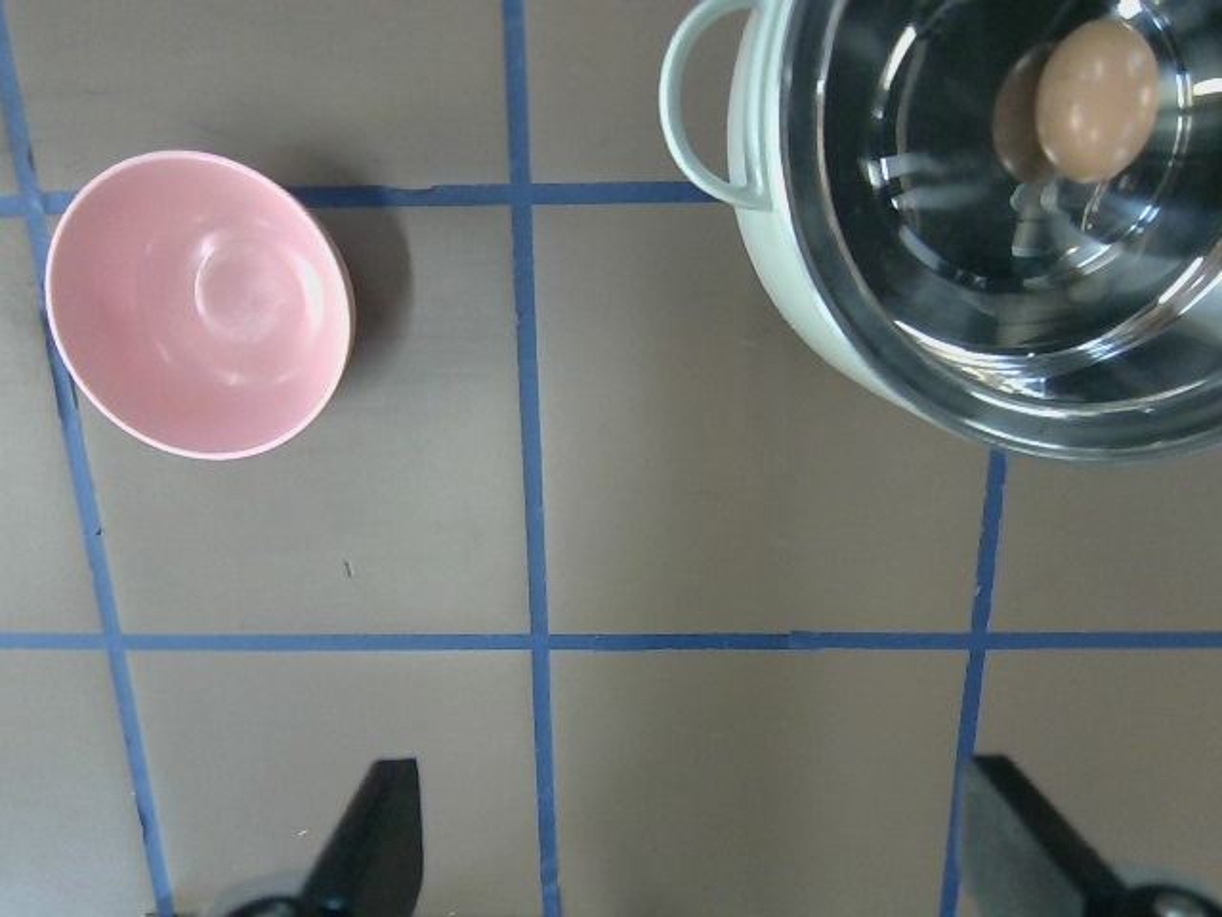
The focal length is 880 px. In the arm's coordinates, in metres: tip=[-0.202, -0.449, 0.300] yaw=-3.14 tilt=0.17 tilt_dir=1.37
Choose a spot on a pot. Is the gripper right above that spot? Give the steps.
Pot: at (1089, 363)
Going straight down, the gripper lands at: (660, 417)
Error right in the image ≈ 0.169 m
Error up in the image ≈ 0.041 m
Image right, in the arm's axes = (cos(yaw), sin(yaw)) = (cos(-3.14), sin(-3.14)) = (-1.000, -0.002)
Image up, in the arm's axes = (-sin(yaw), cos(yaw)) = (0.002, -1.000)
Move = error right × image right + error up × image up = 0.169 × (-1.000, -0.002) + 0.041 × (0.002, -1.000) = (-0.169, -0.041) m
New position = tip + move = (-0.202, -0.449) + (-0.169, -0.041) = (-0.371, -0.490) m
Length of the move = √((-0.169)² + (-0.041)²) = 0.174 m
Lined up (within 0.02 m)? 0.174 ≥ 0.02, so no
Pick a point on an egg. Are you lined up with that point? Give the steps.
Egg: at (1096, 96)
Going straight down, the gripper lands at: (660, 417)
Error right in the image ≈ 0.161 m
Error up in the image ≈ 0.141 m
Image right, in the arm's axes = (cos(yaw), sin(yaw)) = (cos(-3.14), sin(-3.14)) = (-1.000, -0.002)
Image up, in the arm's axes = (-sin(yaw), cos(yaw)) = (0.002, -1.000)
Move = error right × image right + error up × image up = 0.161 × (-1.000, -0.002) + 0.141 × (0.002, -1.000) = (-0.161, -0.141) m
New position = tip + move = (-0.202, -0.449) + (-0.161, -0.141) = (-0.363, -0.590) m
Length of the move = √((-0.161)² + (-0.141)²) = 0.214 m
Lined up (within 0.02 m)? 0.214 ≥ 0.02, so no
